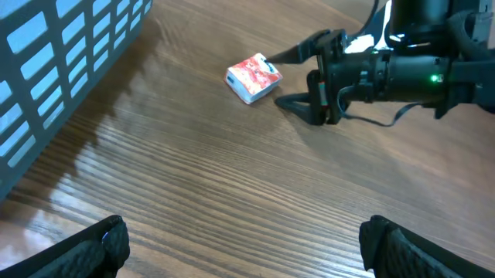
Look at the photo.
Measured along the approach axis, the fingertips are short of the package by 28.4 centimetres.
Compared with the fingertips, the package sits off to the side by 0.7 centimetres to the right.
